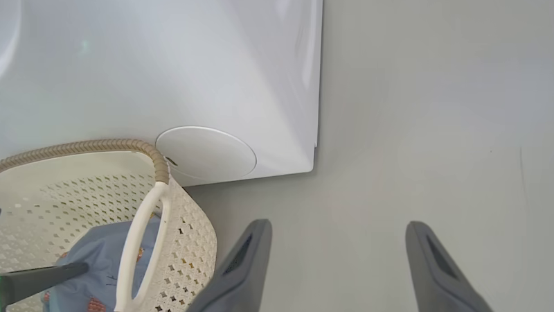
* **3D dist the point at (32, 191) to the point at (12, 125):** 10.7 centimeters
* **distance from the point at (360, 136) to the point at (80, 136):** 30.3 centimeters
